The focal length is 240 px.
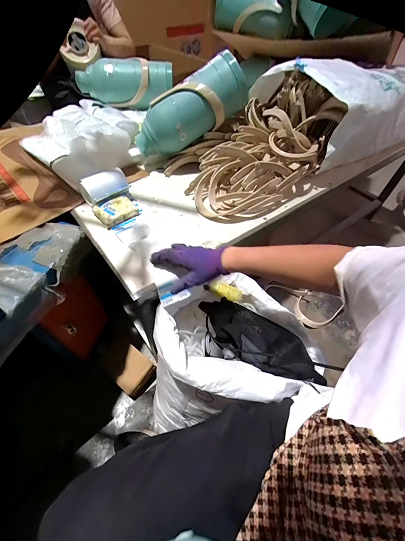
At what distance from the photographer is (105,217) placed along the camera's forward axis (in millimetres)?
627

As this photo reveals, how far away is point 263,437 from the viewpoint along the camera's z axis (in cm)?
39.4

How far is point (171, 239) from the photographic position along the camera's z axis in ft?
1.995

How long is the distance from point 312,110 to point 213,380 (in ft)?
3.141

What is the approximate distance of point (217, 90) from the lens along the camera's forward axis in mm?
693

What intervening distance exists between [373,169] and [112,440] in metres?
1.427

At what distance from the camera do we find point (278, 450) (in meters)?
0.353

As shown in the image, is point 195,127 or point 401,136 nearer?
point 195,127

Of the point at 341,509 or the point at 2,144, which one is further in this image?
the point at 2,144

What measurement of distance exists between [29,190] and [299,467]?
0.908 meters

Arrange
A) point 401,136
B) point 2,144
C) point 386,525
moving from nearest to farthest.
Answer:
point 386,525 → point 2,144 → point 401,136

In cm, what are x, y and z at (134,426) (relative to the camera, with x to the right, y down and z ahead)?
(-21.5, 49.3, 76.8)

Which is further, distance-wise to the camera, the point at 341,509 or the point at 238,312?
the point at 238,312

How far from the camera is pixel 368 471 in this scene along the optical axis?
191mm

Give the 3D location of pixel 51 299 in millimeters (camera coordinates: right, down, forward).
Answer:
(-363, 69, 584)

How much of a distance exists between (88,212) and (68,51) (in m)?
0.751

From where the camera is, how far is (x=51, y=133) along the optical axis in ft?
2.676

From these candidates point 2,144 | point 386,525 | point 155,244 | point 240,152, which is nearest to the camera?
point 386,525

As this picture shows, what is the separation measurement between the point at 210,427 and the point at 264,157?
754 mm

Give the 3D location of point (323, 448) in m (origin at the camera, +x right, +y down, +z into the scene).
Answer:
(0.114, 0.168, 0.229)

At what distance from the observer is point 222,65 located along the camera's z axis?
647 millimetres

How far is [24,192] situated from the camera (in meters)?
0.719

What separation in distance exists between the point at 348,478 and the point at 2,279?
665mm
